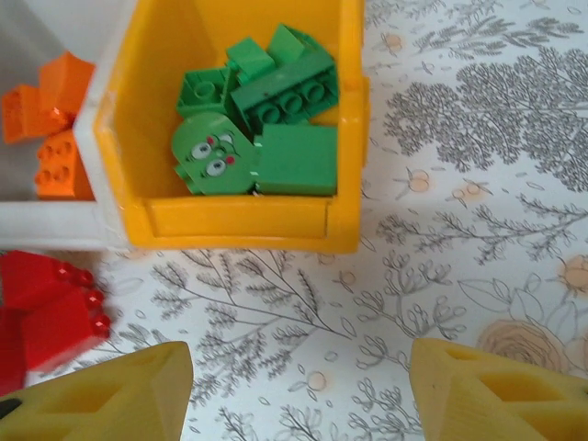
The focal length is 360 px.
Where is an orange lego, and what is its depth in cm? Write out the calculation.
Pixel: (64, 78)
Endpoints: (50, 115), (72, 54)
Apparent span = sqrt((72 - 50)^2 + (115 - 54)^2) = 65 px
Physical span ≈ 4.0 cm
Depth = focal length * physical span / apparent span = 360 * 4.0 / 65 = 22.2 cm
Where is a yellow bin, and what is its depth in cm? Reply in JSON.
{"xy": [175, 37], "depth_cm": 21.7}
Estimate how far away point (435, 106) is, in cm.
23.3
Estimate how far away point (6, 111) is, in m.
0.228
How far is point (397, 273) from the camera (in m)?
0.193
